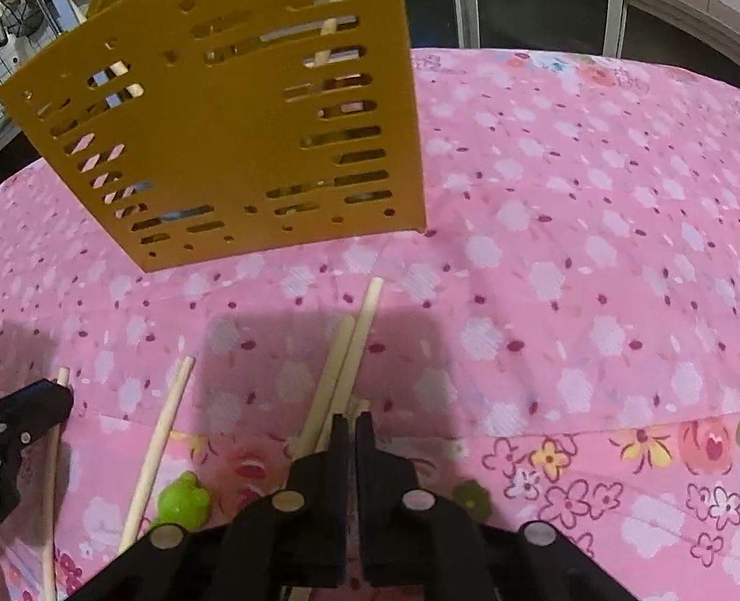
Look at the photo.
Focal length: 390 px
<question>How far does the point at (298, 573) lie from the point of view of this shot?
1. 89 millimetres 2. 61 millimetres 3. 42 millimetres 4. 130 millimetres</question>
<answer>2</answer>
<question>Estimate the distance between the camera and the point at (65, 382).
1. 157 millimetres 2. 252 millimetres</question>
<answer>1</answer>
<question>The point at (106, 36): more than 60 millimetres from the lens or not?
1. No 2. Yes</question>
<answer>2</answer>
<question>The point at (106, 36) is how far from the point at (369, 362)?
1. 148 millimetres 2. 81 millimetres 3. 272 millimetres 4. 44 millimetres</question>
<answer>1</answer>
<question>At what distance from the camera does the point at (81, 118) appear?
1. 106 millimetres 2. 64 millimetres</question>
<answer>1</answer>
